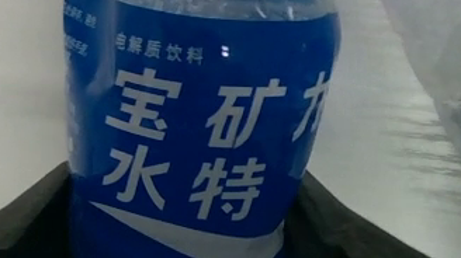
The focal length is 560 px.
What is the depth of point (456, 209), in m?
0.17
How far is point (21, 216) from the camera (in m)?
0.10
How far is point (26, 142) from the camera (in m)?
0.18
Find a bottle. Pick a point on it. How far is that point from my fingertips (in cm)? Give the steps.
Where the fingertips would meet: pixel (181, 171), depth ≈ 14.9 cm
Bottle: pixel (203, 24), depth ≈ 9.1 cm
Forward = object depth - fingertip depth = 9.1 - 14.9 = -5.8 cm
Right of the fingertips ≈ 0.6 cm
Down from the fingertips ≈ -3.1 cm
Straight-line distance = sqrt(forward^2 + right^2 + down^2) = sqrt((-5.8)^2 + 0.6^2 + (-3.1)^2) = 6.6 cm
